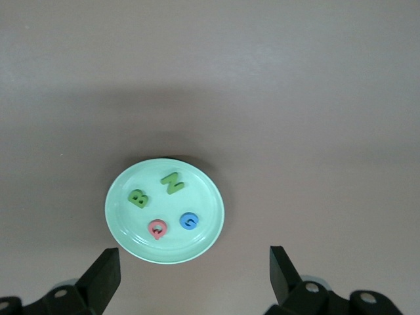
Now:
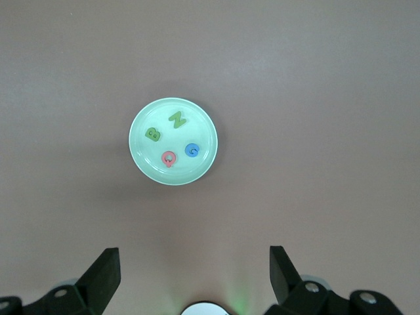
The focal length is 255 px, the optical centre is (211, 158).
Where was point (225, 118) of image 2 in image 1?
[235, 184]
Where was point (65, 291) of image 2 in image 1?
on the gripper
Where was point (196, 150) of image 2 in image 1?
[194, 222]
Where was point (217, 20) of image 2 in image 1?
[237, 56]
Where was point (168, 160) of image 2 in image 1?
[157, 230]
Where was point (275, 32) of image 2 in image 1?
[314, 79]
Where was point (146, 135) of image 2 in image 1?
[129, 199]
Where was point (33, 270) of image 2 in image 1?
out of view
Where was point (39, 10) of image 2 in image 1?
out of view
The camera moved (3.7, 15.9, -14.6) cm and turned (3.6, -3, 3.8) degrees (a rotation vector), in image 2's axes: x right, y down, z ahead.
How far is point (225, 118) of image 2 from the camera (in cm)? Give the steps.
In image 1: (235, 184)
Lens distortion: small
Without the rotation = (235, 184) rotated by (-3.6, 3, -3.8) degrees = (251, 198)
Parallax in y = 198 - 118 = 80 px
Pixels from centre = 198 - 158 = 40 px
Depth = (focal length * move down - pixels from centre * move ahead) / parallax = (255 * 15.9 - 40 * (-14.6)) / 80 = (4054.5 - (-584)) / 80 = 4638.5 / 80 = 58.0 cm
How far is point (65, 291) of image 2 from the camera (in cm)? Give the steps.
In image 1: it moves with the camera, so can't triangulate
Estimated depth ~ 10.4 cm
